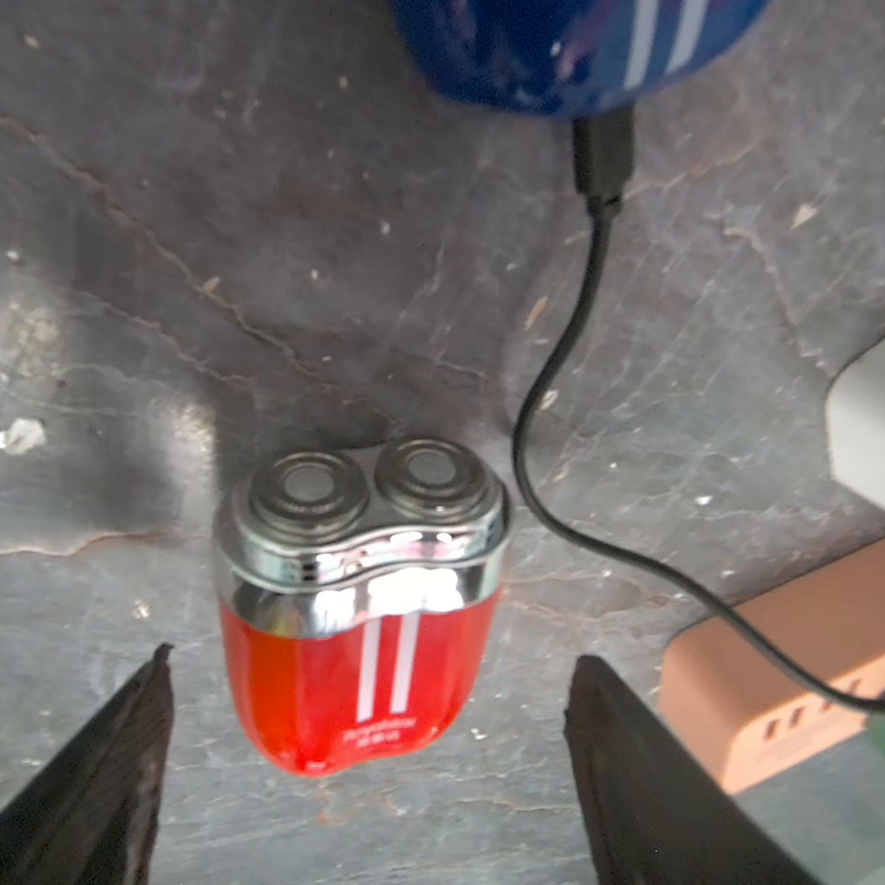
How much farther forward along the gripper's axis is the orange power strip than the fingertips? 6.4 centimeters.
left or right of the jaws: the orange power strip Right.
